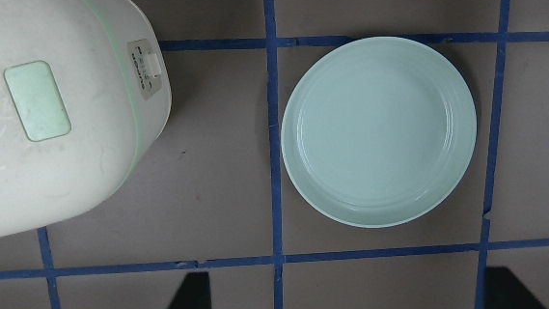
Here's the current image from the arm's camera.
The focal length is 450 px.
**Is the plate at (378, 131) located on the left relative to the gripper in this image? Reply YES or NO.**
NO

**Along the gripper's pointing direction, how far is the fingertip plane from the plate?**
The plate: 312 millimetres.

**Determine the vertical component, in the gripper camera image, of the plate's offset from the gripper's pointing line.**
14 millimetres up.

